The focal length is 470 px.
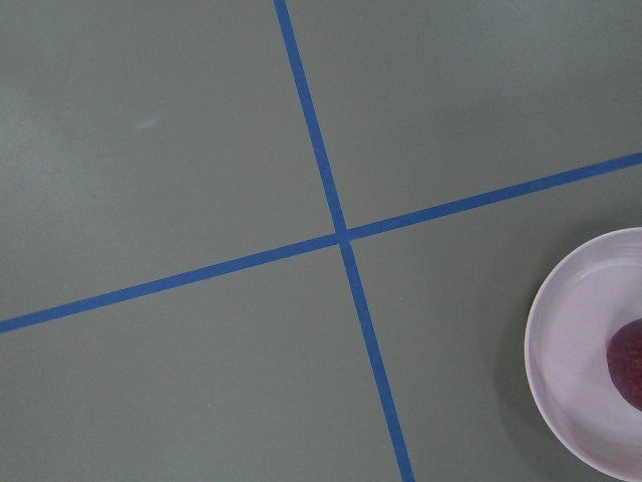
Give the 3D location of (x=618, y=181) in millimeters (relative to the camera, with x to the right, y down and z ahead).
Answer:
(260, -54, 405)

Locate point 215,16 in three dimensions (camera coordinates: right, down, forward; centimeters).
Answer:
(-9.7, -20.8, 42.7)

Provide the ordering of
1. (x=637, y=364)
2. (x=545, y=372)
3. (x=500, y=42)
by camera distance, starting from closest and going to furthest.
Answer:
1. (x=637, y=364)
2. (x=545, y=372)
3. (x=500, y=42)

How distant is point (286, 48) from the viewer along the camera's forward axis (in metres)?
0.423

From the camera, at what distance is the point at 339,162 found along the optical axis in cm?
41.4

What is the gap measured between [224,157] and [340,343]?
7.65 inches

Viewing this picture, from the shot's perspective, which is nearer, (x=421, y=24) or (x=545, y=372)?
(x=545, y=372)

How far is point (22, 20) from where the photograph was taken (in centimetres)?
43.2

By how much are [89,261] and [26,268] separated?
5.8 centimetres

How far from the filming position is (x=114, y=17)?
1.409ft

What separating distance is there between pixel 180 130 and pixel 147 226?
91 mm

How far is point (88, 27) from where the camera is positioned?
1.410 feet

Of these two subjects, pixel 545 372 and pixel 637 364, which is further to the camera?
pixel 545 372

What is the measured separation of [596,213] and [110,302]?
43.1 cm

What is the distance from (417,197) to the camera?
1.343 feet

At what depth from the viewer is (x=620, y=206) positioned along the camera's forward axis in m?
0.404

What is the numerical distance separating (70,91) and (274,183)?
207 millimetres

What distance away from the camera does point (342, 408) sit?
398 mm

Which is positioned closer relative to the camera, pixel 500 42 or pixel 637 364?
pixel 637 364

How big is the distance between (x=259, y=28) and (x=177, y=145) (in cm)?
13.0

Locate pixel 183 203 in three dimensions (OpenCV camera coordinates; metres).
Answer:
(-0.123, -0.035, 0.415)

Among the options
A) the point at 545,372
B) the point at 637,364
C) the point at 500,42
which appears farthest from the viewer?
the point at 500,42

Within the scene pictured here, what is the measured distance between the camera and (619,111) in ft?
1.345
